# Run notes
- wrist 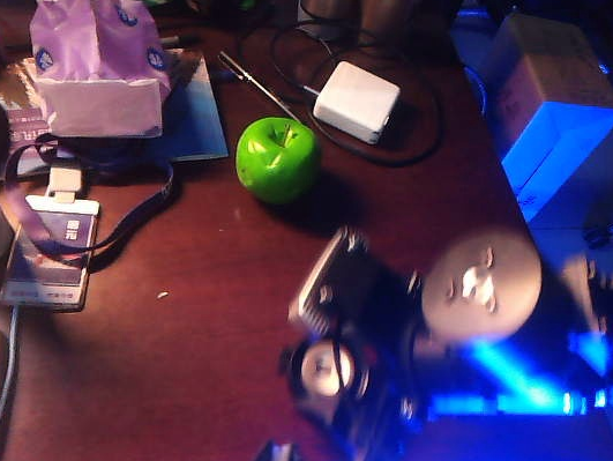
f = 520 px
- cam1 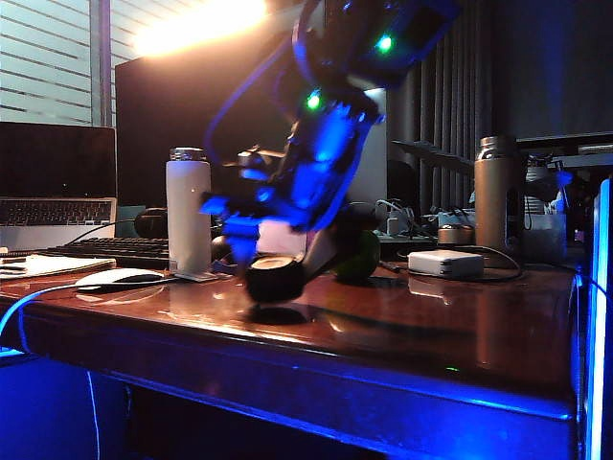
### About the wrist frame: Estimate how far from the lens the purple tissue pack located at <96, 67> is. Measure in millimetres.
454 mm

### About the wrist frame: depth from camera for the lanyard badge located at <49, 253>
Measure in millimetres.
451 mm

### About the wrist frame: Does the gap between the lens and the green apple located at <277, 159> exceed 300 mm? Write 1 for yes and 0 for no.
1

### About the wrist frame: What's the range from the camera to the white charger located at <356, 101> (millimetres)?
578 mm

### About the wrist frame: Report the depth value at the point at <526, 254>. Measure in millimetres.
233 mm

